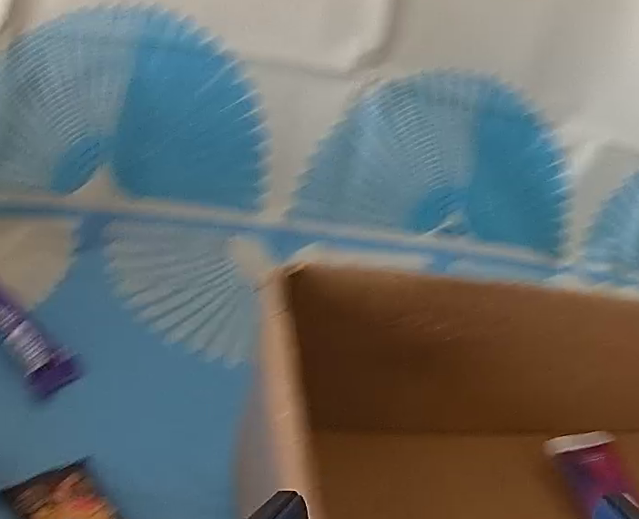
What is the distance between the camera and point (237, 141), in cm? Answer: About 54.8 centimeters
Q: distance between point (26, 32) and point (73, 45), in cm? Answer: About 4.2 centimeters
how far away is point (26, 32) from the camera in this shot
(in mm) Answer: About 488 millimeters
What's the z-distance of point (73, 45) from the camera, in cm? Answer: About 50.0 centimeters
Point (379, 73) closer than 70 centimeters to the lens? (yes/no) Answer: Yes
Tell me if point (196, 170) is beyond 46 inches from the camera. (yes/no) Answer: No
